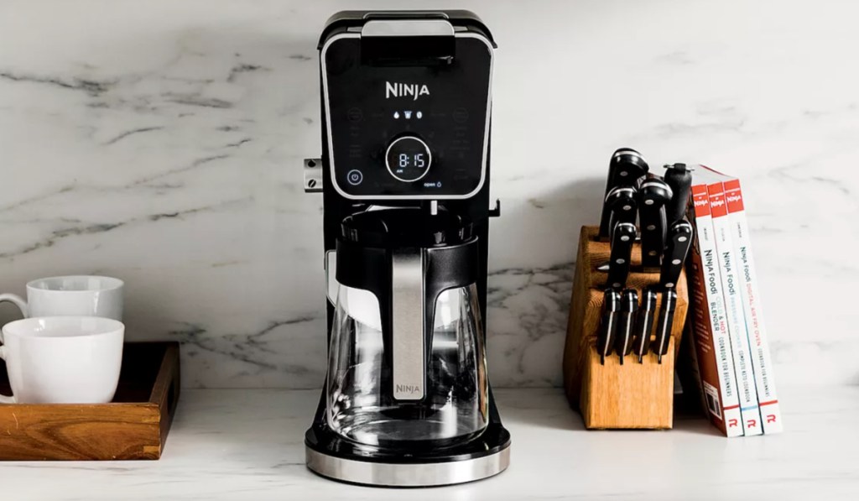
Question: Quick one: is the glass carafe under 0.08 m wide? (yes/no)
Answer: no

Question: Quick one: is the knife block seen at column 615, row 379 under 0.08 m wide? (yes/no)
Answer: no

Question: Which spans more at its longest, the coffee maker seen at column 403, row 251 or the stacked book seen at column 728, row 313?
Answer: That's the coffee maker.

